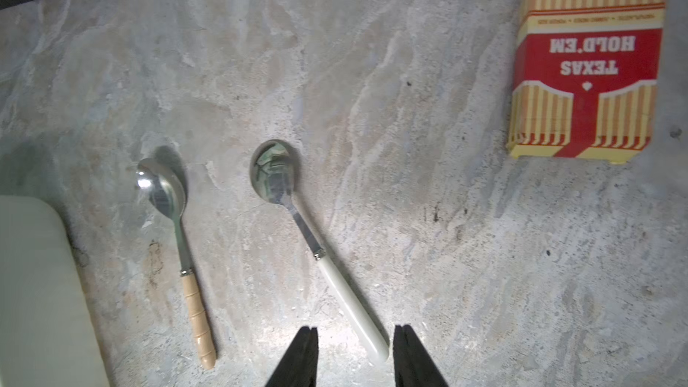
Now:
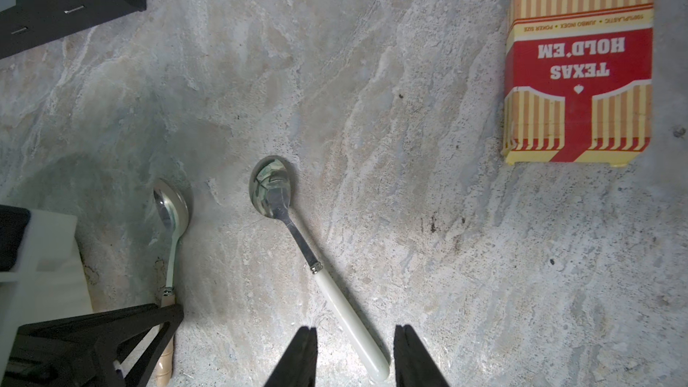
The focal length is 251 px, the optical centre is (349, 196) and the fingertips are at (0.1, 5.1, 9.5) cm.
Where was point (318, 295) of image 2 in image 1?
[320, 280]
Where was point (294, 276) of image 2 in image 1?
[296, 262]
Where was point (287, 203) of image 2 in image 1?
[289, 189]
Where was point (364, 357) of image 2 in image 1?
[364, 340]
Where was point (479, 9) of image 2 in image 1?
out of view
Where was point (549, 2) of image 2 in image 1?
out of view
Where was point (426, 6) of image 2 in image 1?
out of view
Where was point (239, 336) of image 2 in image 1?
[239, 320]
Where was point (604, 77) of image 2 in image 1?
[612, 75]
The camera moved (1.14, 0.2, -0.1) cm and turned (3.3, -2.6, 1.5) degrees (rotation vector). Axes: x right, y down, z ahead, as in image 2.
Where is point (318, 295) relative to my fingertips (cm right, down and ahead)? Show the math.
Same point in image 1: (320, 280)
Lens distortion: small
Corrected for the turn = (320, 280) rotated by (-3.3, 2.6, -1.5) degrees = (333, 297)
Disparity in x = 333 - 318 = 15 px
Pixels from centre = 333 - 349 = -16 px
Depth = (focal length · move right - pixels from centre · move ahead) / disparity = (251 · 1.14 - (-16) · (-0.1)) / 15 = (286.14 - 1.6) / 15 = 284.54 / 15 = 19.0 cm
Right of the camera ≈ -2.3 cm
Down from the camera ≈ 7.0 cm
Offset = (right, down, depth) - fingertips = (-2.3, 7.0, 19.0) - (0.1, 5.1, 9.5) = (-2.4, 1.9, 9.5) cm
Between the fingers? no
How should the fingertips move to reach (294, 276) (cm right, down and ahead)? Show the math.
Same point in image 1: (296, 262)
Lens distortion: small
Corrected for the turn = (296, 262) rotated by (-3.3, 2.6, -1.5) degrees = (309, 278)
Disparity in x = 309 - 294 = 15 px
Pixels from centre = 309 - 349 = -40 px
Depth = (focal length · move right - pixels from centre · move ahead) / disparity = (251 · 1.14 - (-40) · (-0.1)) / 15 = (286.14 - 4) / 15 = 282.14 / 15 = 18.8 cm
Right of the camera ≈ -4.1 cm
Down from the camera ≈ 5.6 cm
Offset = (right, down, depth) - fingertips = (-4.1, 5.6, 18.8) - (0.1, 5.1, 9.5) = (-4.2, 0.5, 9.3) cm
Between the fingers? no
